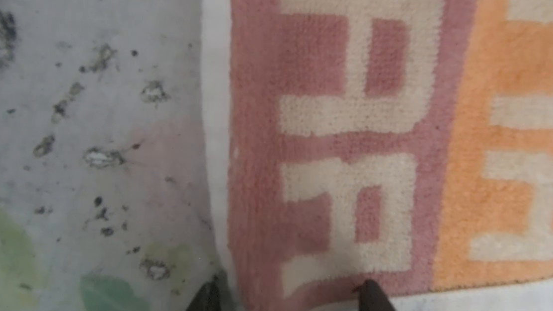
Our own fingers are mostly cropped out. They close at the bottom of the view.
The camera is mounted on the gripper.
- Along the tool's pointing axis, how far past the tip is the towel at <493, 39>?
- 2.2 cm.
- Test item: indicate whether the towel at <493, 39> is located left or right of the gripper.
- Right.
